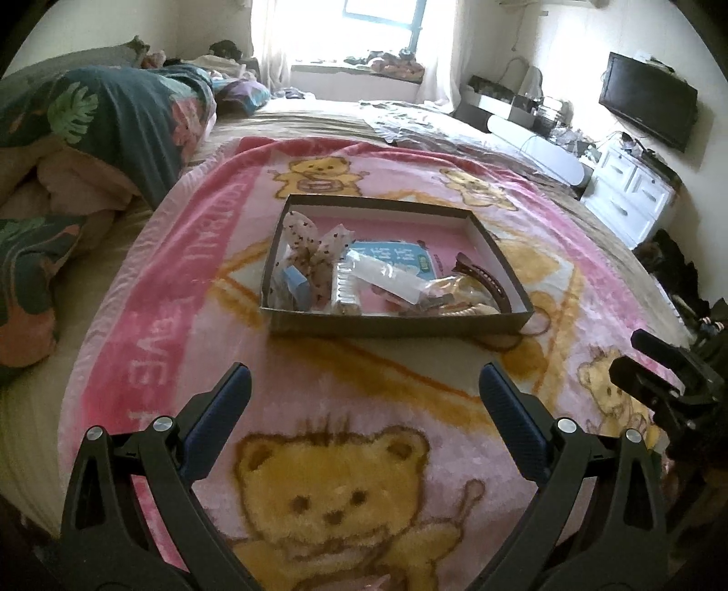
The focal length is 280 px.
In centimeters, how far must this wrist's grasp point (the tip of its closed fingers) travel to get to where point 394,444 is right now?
11.5

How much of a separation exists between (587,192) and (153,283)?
6.748 ft

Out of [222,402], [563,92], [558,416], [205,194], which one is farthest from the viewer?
[563,92]

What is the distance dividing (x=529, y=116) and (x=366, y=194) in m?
2.306

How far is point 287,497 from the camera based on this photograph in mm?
156

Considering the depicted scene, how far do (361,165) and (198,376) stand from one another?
1.826 ft

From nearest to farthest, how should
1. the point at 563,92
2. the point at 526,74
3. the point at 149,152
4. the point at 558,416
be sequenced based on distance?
the point at 558,416, the point at 149,152, the point at 563,92, the point at 526,74

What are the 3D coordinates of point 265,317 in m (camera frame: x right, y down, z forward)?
(-0.090, 0.025, 0.247)

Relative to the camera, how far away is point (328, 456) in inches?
7.30

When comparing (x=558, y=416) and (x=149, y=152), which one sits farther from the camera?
(x=149, y=152)

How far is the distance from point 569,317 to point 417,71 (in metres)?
2.909

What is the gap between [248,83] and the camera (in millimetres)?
1012

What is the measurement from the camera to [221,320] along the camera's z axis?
26.7 cm

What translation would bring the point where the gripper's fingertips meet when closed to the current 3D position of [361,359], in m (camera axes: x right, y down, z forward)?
(-0.002, 0.030, 0.127)

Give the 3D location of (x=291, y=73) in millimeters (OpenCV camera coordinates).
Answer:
(-676, -2045, 2013)

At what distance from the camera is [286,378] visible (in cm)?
23.3

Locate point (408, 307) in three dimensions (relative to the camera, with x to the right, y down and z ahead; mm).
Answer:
(44, 17, 272)

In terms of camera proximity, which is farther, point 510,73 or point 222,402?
point 510,73

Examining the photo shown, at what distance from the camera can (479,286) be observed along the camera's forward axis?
0.318m

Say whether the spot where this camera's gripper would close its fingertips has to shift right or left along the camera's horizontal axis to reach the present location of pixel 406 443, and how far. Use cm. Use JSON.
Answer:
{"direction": "right", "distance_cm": 3.5}

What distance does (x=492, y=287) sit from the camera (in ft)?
1.009

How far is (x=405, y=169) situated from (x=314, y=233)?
41.9cm

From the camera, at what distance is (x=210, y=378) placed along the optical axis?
218 millimetres

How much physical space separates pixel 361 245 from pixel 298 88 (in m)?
2.622

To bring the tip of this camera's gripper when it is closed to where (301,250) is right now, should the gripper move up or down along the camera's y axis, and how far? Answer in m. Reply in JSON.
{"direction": "up", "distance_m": 0.079}

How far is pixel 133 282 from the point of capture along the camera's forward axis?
0.277 metres

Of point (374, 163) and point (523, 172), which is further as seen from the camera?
point (523, 172)
